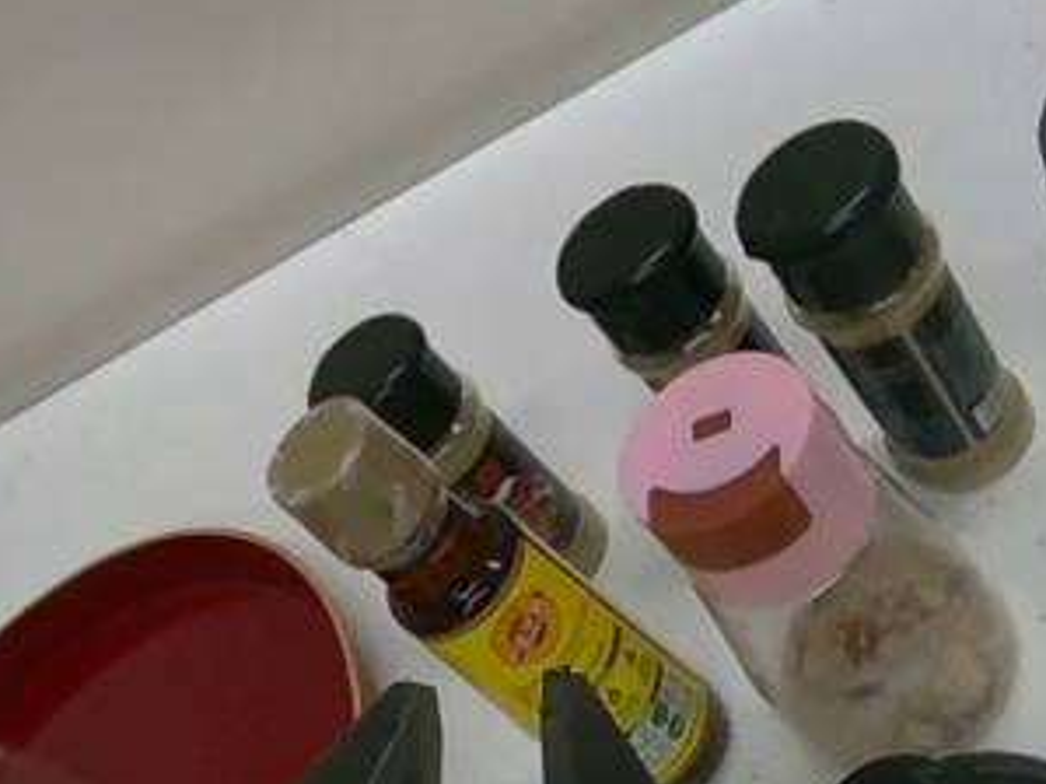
**Question:** Before the grasp: does the black lid located at [827, 211] fit within a 2.3 inches grip aperture?
**Answer:** yes

**Question:** How far is the pink-lidded bottle located at [851, 607] from where the picture was taken? I need it in inches.
**Answer:** approx. 11.9 inches

**Question:** Let me check the distance from the pink-lidded bottle located at [851, 607] to the round red tray located at [159, 701]. I need it in inches.
**Answer:** approx. 12.7 inches

**Question:** Which is nearest the camera out of the black lid located at [827, 211] and the round red tray located at [159, 701]?
**Answer:** the black lid

